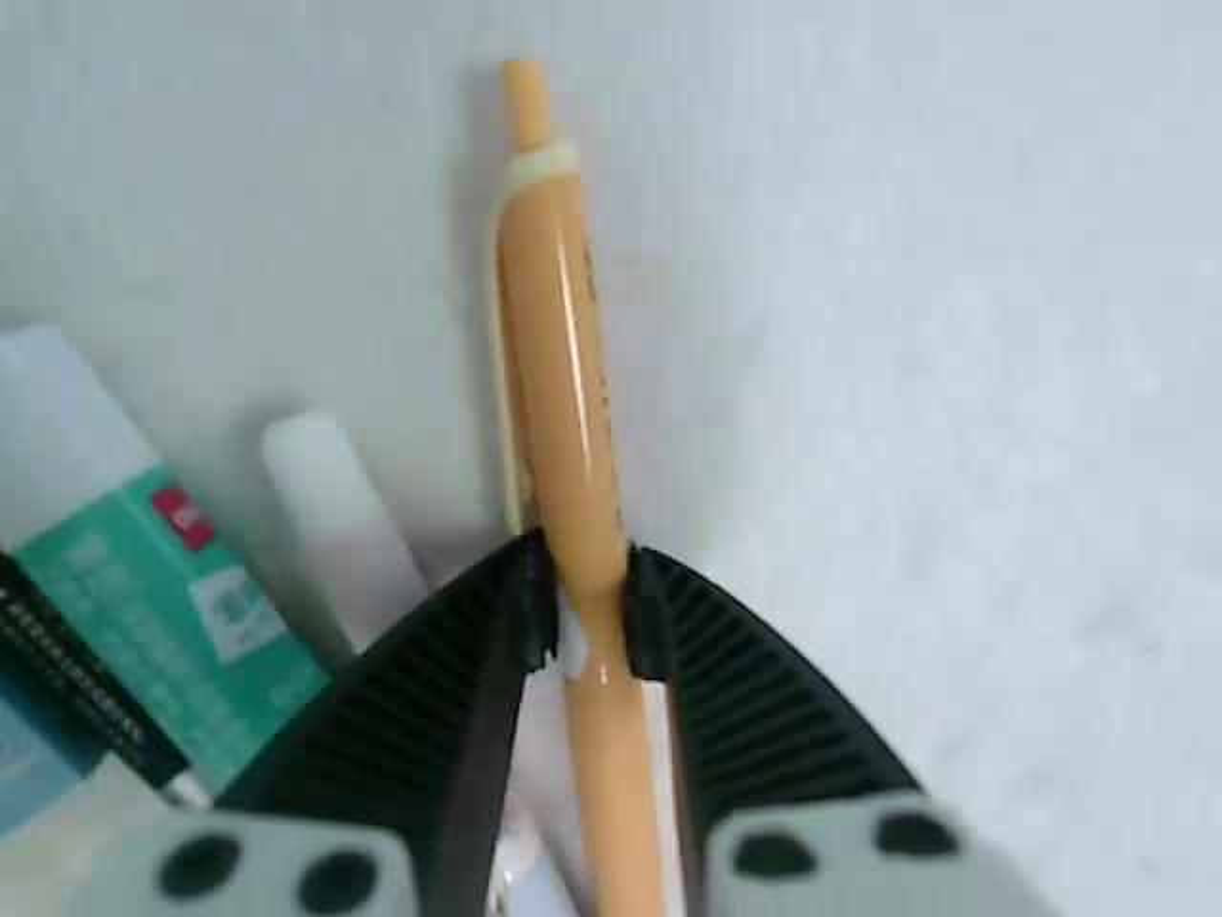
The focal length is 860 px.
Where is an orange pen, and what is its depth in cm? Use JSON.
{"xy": [564, 344], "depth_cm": 12.4}
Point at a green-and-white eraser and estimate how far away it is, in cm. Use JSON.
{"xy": [174, 612], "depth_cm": 12.3}
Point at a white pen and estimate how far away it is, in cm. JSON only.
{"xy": [354, 505], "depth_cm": 13.2}
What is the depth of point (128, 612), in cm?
12.1
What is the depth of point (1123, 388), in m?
0.13
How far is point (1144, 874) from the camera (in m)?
0.16
